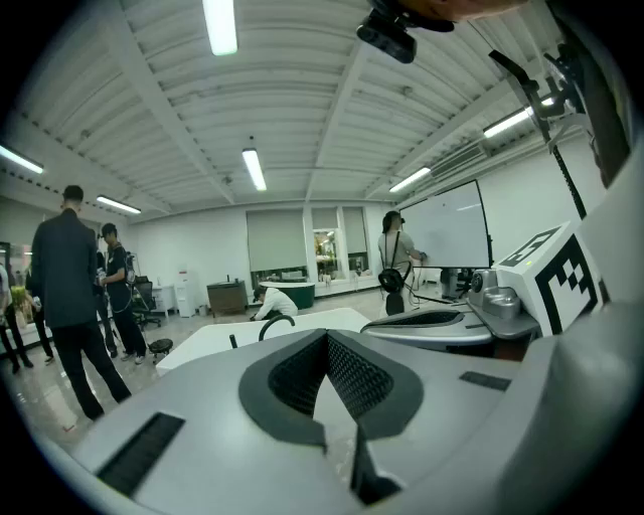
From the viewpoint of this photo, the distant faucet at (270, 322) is 64 cm away.
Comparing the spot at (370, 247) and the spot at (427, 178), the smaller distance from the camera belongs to the spot at (427, 178).
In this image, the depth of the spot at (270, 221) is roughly 386 cm.
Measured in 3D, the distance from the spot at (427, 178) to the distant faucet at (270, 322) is 429 cm.
